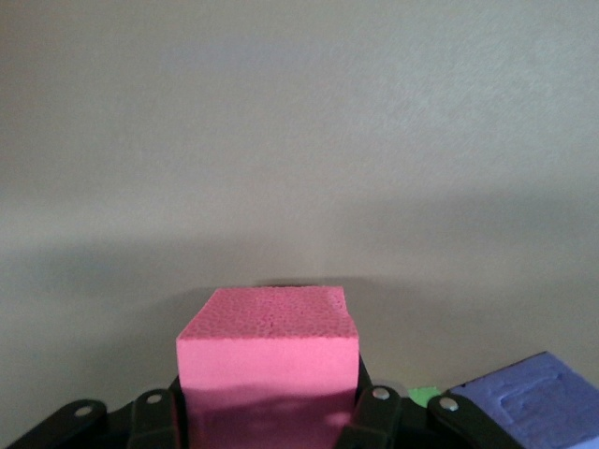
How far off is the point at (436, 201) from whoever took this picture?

199 millimetres.

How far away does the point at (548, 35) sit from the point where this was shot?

187 millimetres.

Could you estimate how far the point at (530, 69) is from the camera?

189 millimetres.

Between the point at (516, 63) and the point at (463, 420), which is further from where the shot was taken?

The point at (516, 63).

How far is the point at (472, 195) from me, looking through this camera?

198 millimetres.

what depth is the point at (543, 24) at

186 millimetres.

